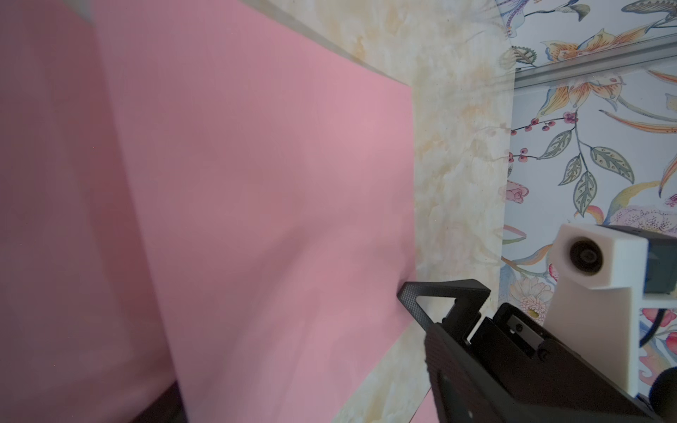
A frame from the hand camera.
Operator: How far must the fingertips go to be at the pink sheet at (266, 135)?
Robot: 0.083 m
